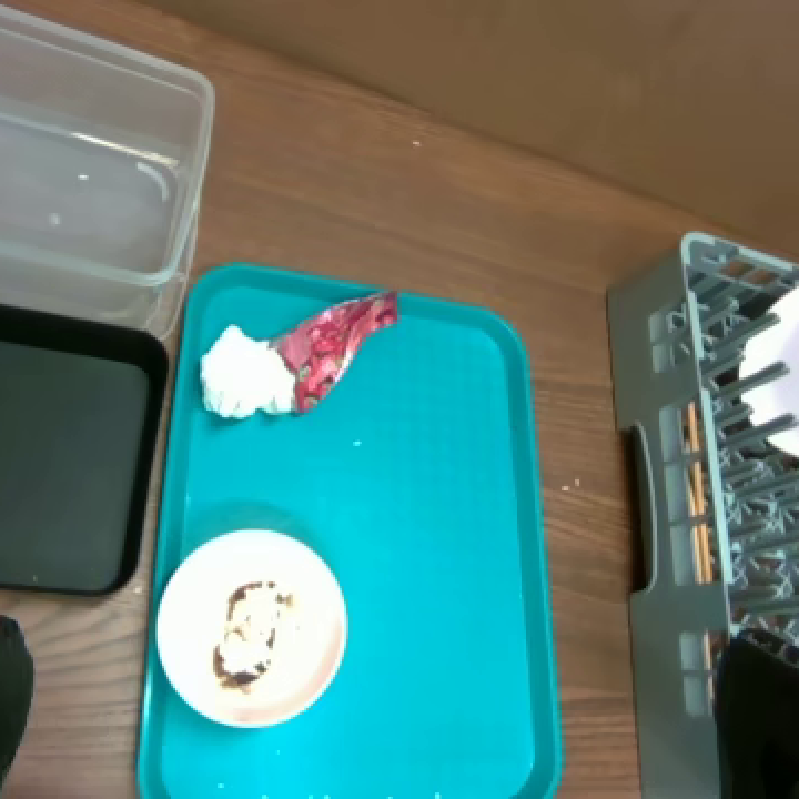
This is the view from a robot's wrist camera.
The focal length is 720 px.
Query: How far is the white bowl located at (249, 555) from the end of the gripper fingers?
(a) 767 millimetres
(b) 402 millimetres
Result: (b)
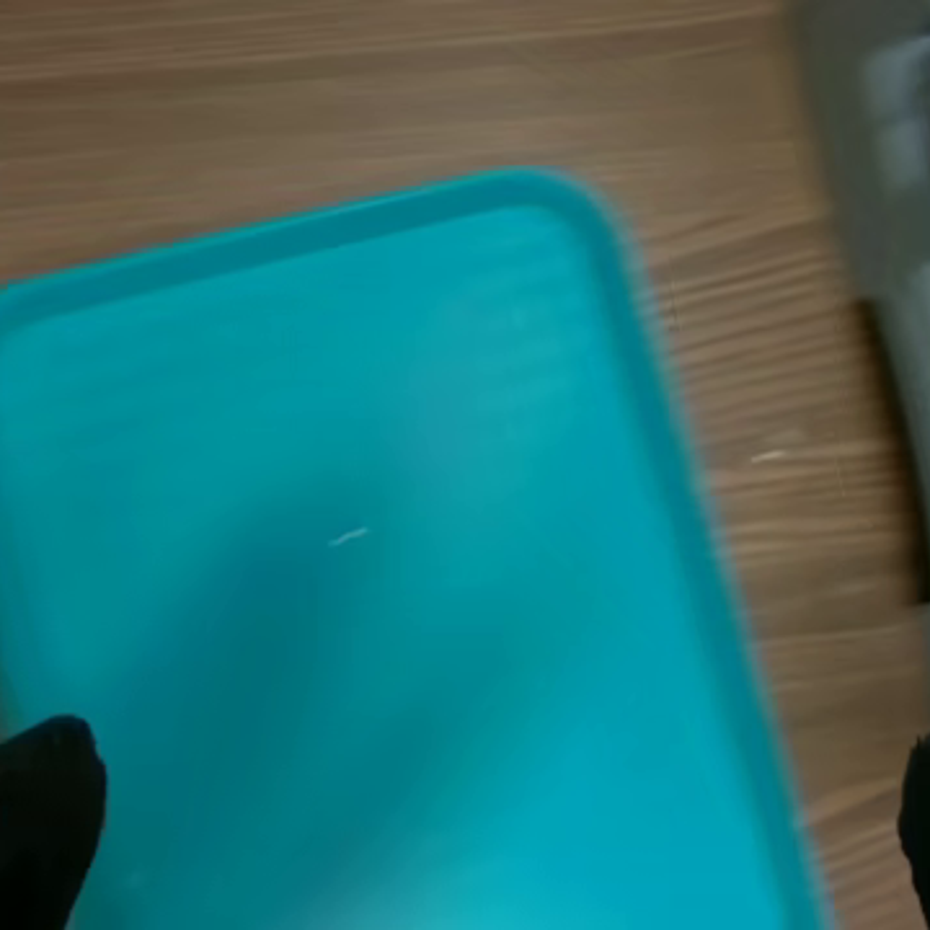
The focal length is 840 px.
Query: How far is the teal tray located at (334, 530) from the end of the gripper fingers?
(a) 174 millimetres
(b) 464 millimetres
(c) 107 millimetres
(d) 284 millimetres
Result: (d)
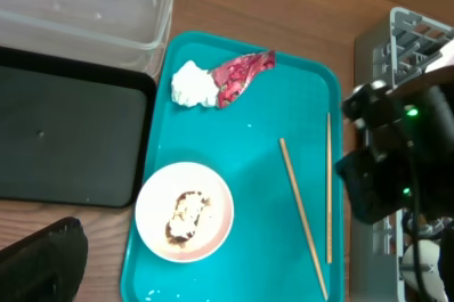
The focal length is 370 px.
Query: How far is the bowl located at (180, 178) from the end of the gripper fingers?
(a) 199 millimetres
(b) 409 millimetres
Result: (b)
